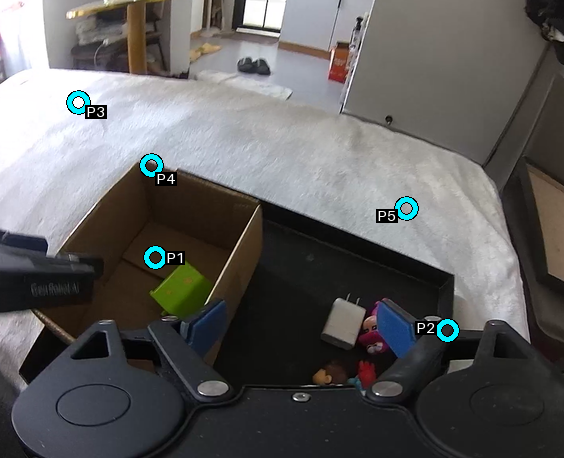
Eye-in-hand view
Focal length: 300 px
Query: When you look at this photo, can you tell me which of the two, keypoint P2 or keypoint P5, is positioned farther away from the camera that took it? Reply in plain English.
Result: Seen from the camera, of keypoint P2 and keypoint P5 the further one is keypoint P5.
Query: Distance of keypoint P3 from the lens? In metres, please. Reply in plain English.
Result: Keypoint P3 lies at roughly 0.594 metres from the camera.
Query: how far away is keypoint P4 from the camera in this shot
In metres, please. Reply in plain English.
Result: The depth of keypoint P4 is 0.291 metres.
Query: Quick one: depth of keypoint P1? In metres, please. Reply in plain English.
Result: Looking through the camera, keypoint P1 is about 0.322 metres away.
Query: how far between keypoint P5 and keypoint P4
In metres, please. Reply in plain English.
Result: The actual distance between keypoint P5 and keypoint P4 is close to 0.385 metres.
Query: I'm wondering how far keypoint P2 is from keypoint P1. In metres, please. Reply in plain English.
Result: The estimated distance from keypoint P2 to keypoint P1 is 0.315 metres.
